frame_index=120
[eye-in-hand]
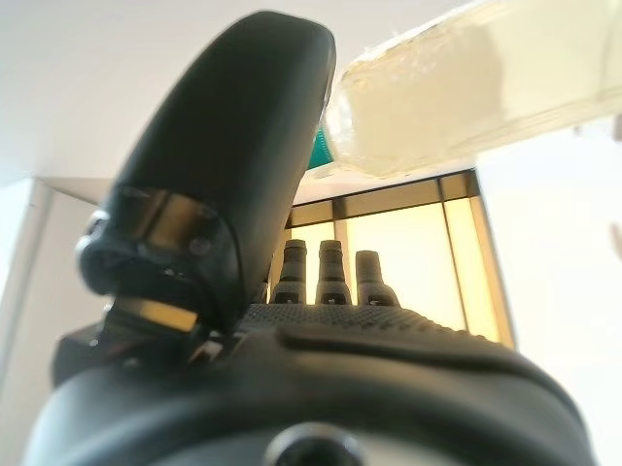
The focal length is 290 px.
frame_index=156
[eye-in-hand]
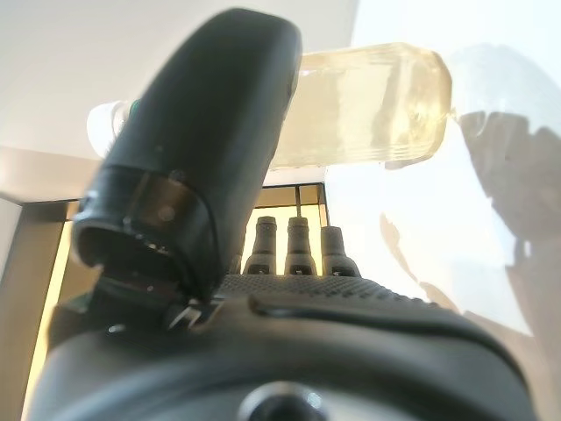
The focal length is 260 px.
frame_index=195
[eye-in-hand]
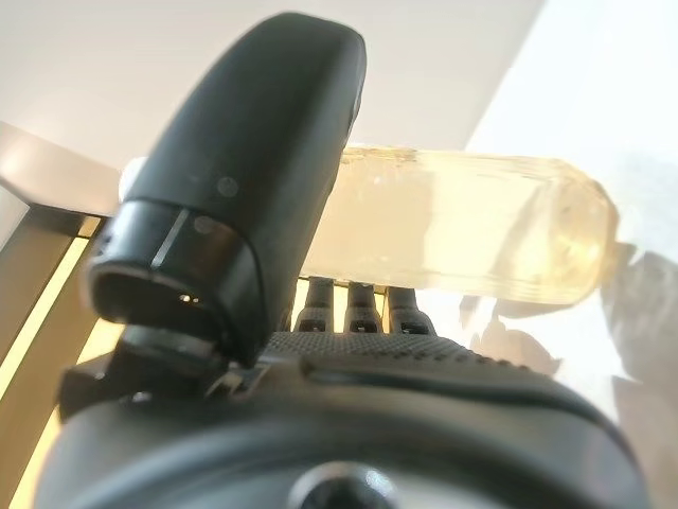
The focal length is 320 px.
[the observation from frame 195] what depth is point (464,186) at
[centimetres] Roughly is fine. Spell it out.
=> twelve centimetres
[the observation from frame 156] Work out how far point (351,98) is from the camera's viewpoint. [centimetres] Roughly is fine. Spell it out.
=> twelve centimetres
